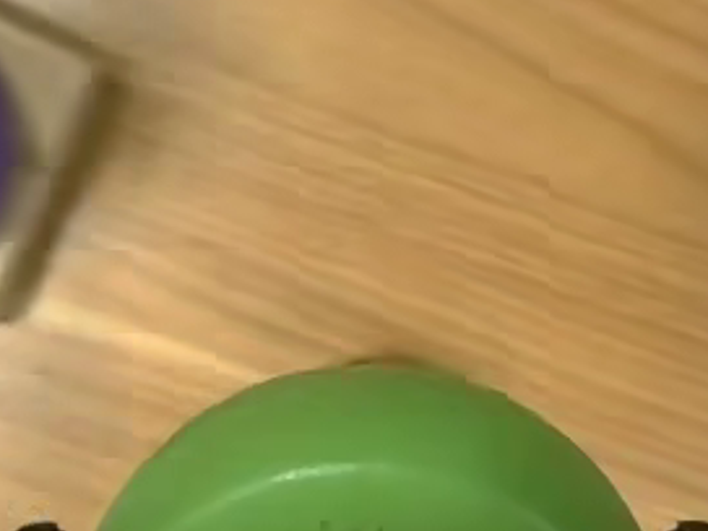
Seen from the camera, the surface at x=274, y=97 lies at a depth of 272 millimetres.
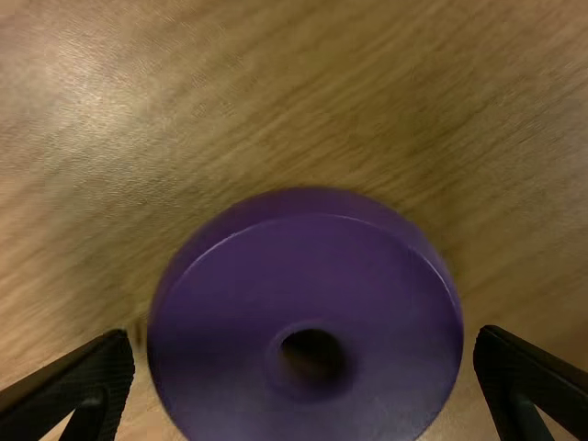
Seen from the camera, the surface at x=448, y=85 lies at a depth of 86 millimetres.
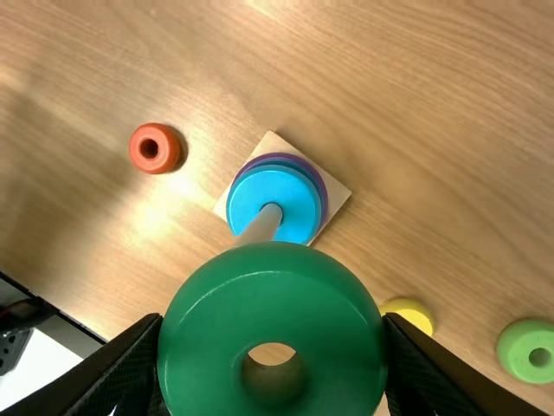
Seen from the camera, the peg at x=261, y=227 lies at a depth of 173 millimetres.
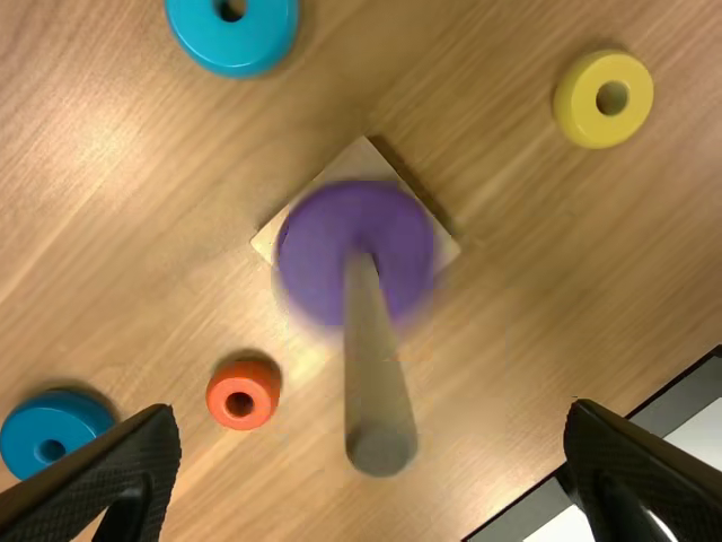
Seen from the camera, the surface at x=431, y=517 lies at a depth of 320 millimetres.
